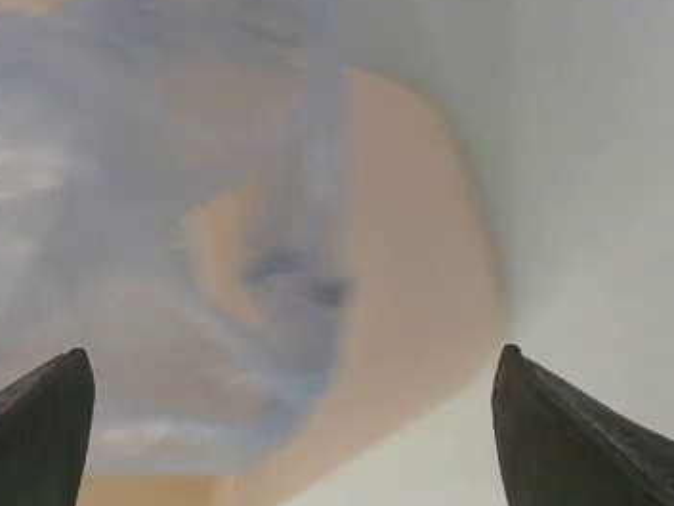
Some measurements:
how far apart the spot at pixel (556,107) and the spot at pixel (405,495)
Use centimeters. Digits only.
23.7
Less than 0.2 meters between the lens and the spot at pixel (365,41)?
no
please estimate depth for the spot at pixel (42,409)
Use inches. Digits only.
4.6
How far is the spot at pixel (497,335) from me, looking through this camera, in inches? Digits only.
17.5
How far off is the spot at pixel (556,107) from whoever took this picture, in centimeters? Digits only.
43.4
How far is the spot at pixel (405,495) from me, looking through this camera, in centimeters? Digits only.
48.8
